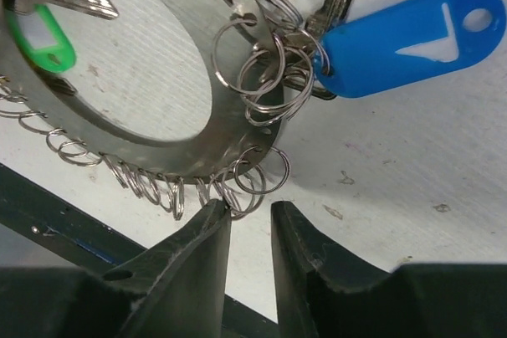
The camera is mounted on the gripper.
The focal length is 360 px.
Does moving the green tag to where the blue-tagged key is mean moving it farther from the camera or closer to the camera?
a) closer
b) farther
a
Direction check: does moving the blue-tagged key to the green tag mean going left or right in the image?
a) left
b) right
a
